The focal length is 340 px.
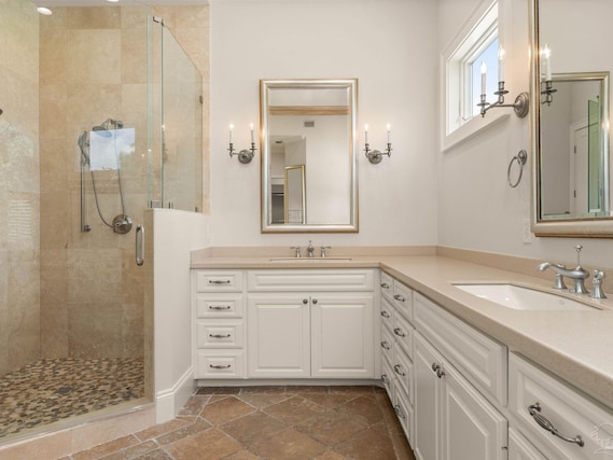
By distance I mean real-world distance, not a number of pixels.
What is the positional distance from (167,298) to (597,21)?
2328 mm

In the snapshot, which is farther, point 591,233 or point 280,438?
point 280,438

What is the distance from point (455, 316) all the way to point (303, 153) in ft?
6.50

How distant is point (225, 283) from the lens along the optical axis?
2.31 m

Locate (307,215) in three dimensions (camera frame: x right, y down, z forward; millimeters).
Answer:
(10, -116, 2783)

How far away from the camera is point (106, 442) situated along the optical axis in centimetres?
179

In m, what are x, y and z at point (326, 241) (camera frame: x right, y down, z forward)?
(0.17, 0.10, 2.80)

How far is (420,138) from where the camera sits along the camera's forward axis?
2807mm

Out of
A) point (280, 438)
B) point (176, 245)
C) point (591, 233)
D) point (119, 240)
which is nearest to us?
point (591, 233)

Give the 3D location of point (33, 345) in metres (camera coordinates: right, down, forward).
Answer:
(-2.09, 0.89, 2.59)

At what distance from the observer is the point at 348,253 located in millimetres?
2784

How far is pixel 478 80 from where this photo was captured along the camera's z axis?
2353 mm

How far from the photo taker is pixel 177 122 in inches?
93.0

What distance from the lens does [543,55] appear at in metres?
1.44

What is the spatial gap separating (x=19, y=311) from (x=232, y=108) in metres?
2.24

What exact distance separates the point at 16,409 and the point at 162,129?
1791 millimetres

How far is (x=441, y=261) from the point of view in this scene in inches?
90.3

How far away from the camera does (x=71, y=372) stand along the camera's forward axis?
7.85 feet

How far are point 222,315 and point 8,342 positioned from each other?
156 cm

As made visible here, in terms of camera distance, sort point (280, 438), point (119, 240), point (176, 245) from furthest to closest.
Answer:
point (119, 240) > point (176, 245) > point (280, 438)

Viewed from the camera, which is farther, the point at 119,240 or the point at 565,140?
the point at 119,240

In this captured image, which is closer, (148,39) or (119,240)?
(148,39)

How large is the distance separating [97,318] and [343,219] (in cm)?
213
